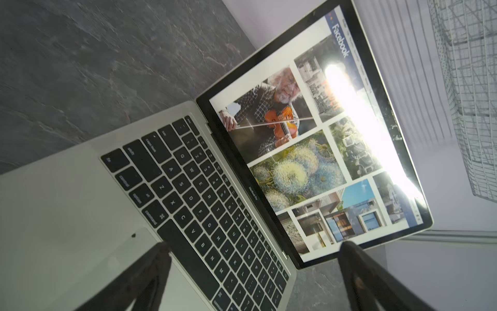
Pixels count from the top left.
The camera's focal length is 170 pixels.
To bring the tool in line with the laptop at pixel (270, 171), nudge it right.
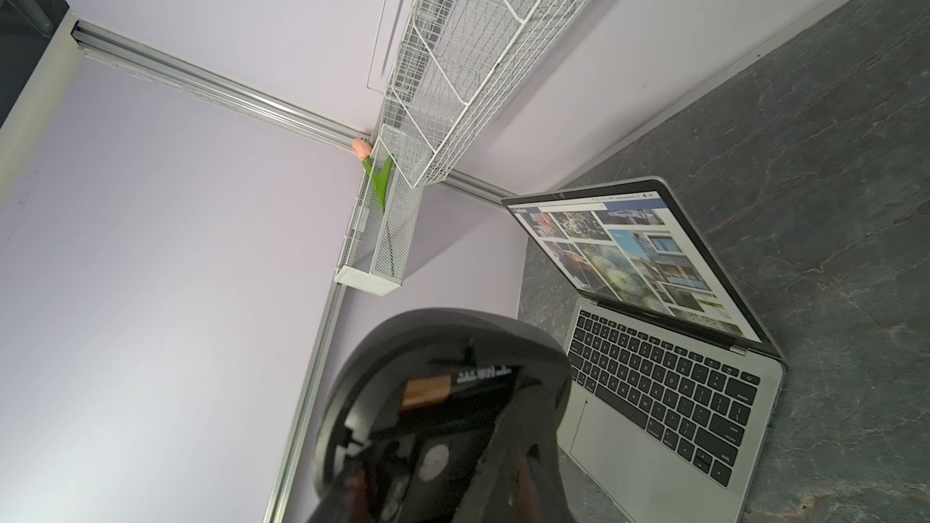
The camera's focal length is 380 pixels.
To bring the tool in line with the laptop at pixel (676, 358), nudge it right.
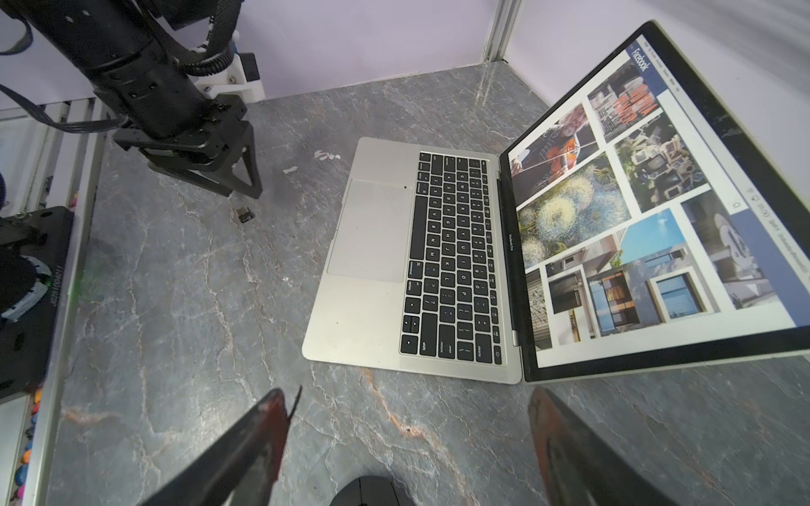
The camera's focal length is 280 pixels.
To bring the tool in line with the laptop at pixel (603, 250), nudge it right.
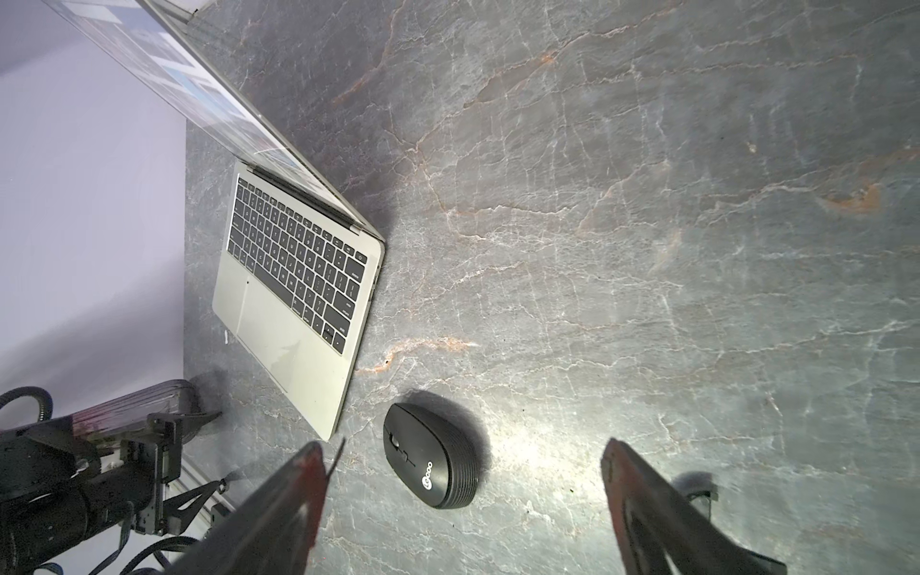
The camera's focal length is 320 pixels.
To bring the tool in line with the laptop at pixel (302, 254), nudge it left.
